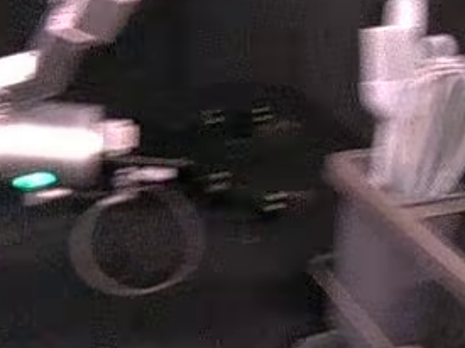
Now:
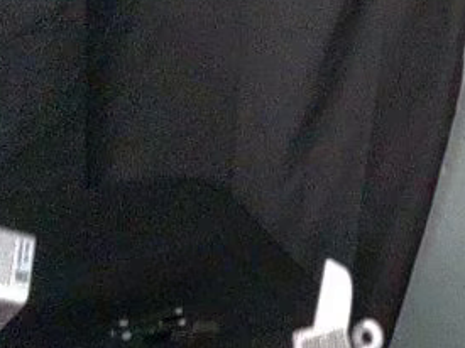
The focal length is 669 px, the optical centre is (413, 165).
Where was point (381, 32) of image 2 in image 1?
out of view
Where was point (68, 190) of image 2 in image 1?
[152, 84]
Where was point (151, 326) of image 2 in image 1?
[239, 119]
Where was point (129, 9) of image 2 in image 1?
out of view
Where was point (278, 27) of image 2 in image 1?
out of view
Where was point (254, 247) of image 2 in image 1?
[325, 129]
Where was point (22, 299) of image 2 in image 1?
[136, 0]
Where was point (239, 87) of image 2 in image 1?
out of view
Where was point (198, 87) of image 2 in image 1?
out of view
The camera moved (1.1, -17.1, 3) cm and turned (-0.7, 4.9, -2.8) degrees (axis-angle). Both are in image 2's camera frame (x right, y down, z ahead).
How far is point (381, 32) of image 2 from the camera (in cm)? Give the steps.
In image 1: out of view, so can't triangulate
Depth by eye ≈ 91.6 cm
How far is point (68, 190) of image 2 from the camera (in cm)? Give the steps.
In image 1: (152, 84)
Lens distortion: small
Without the rotation = (152, 84) rotated by (0.7, -4.9, 2.8) degrees = (88, 58)
Disparity in y = 58 - 190 = -132 px
Pixels from centre = 58 - 165 = -107 px
Depth = (focal length * move down - pixels from centre * move ahead) / disparity = (669 * (-17.1) - (-107) * 3) / (-132) = (-11439.9 - (-321)) / (-132) = -11118.9 / (-132) = 84.2 cm
